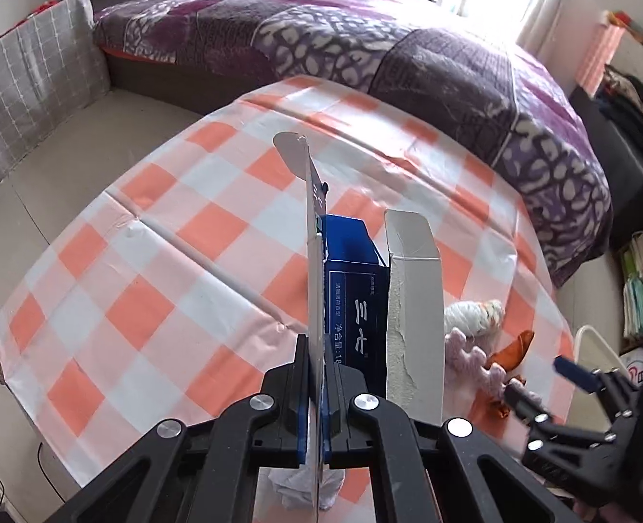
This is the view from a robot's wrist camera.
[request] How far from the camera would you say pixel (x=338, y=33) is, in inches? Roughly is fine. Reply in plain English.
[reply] The depth of pixel (x=338, y=33) is 18 inches.
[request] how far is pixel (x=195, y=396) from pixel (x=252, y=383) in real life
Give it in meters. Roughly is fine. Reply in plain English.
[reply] Pixel (x=195, y=396) lies at a distance from pixel (x=252, y=383) of about 0.05 meters.
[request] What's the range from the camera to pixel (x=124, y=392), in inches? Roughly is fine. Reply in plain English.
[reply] Along the camera's viewing axis, pixel (x=124, y=392) is 8 inches out.
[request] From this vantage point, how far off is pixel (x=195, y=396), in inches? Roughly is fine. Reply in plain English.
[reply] Looking through the camera, pixel (x=195, y=396) is about 8 inches away.
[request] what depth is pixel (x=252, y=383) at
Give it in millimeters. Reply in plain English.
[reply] Pixel (x=252, y=383) appears at a camera distance of 223 millimeters.
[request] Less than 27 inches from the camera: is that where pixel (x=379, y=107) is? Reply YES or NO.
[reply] YES
